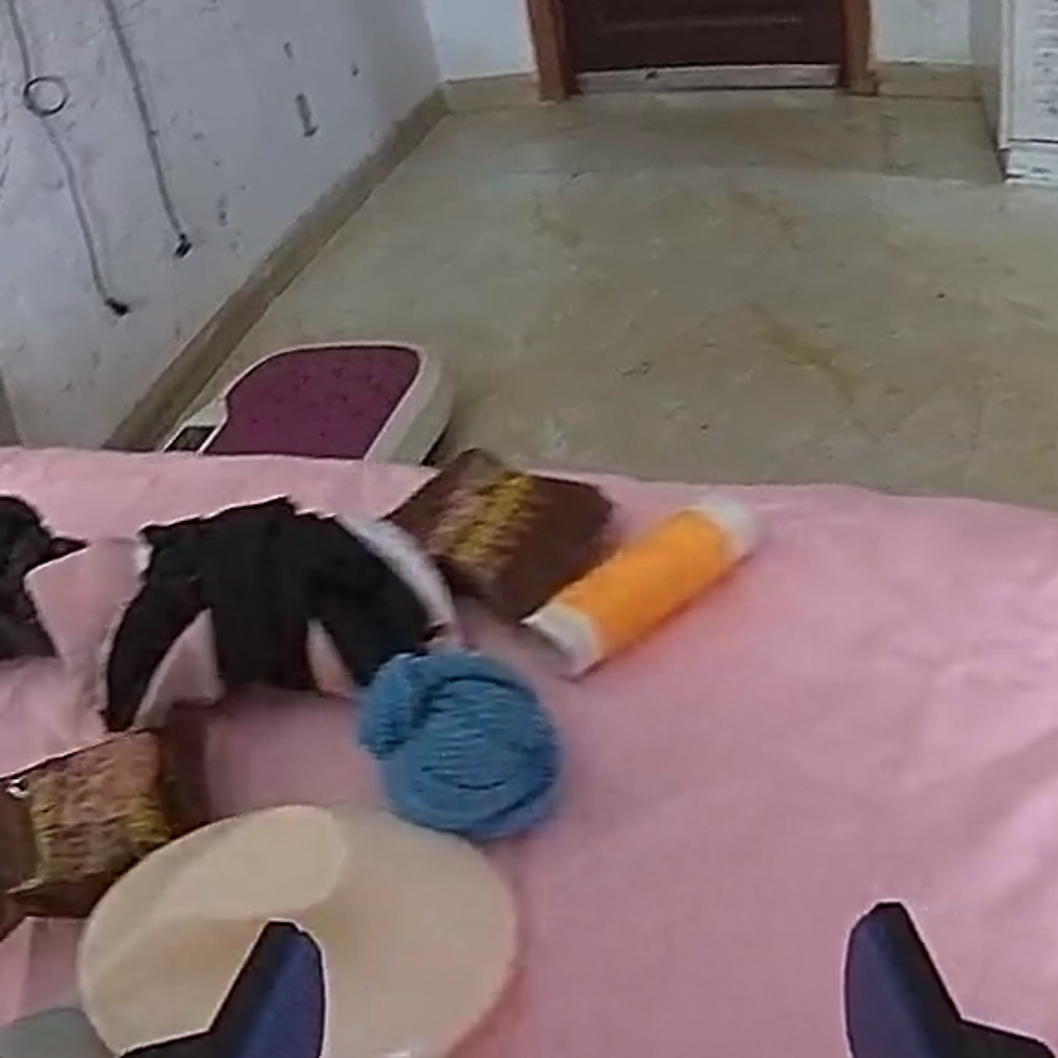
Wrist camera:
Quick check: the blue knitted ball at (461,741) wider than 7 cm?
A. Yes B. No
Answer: B
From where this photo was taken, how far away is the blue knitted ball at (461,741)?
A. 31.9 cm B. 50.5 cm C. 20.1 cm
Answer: C
